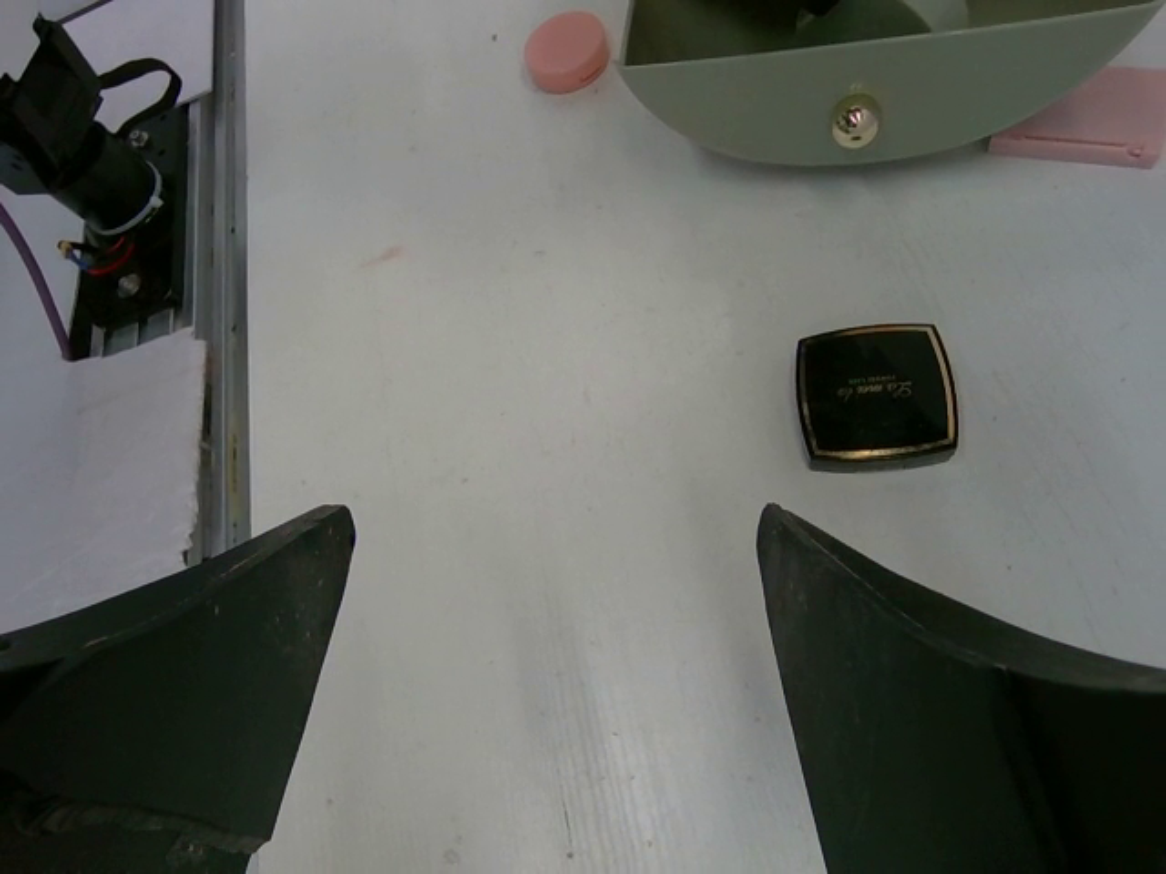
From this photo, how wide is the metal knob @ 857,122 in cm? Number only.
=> 2.0
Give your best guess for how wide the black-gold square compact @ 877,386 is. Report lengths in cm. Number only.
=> 6.7
